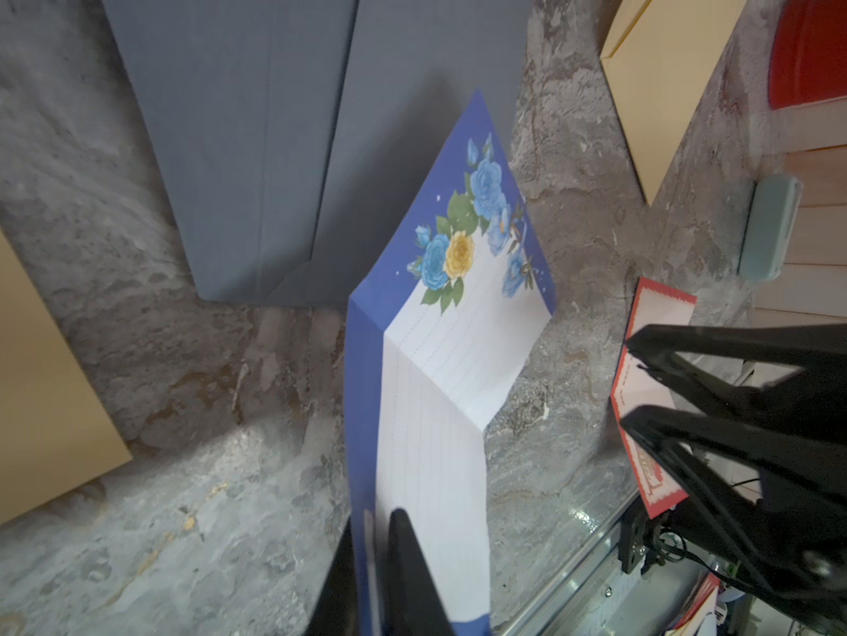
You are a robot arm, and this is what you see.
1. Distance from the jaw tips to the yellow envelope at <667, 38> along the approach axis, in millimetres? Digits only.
209
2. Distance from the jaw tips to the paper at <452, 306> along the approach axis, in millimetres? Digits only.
70
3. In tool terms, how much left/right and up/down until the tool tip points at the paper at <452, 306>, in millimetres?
28 right; 29 up
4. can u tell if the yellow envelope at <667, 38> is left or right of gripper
right
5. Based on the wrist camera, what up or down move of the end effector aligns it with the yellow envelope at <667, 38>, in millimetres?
136 up
